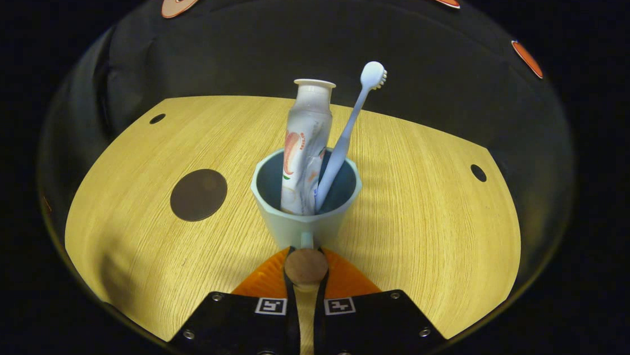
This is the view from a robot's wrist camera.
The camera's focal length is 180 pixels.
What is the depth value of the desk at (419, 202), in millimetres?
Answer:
216 mm
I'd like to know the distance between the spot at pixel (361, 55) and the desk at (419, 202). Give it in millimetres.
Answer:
306 mm
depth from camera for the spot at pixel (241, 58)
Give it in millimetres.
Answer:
299 mm
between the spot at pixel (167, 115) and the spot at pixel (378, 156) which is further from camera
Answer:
The spot at pixel (167, 115)
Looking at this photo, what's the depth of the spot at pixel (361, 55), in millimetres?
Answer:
256 mm
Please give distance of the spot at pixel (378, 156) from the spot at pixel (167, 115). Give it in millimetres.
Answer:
528 mm
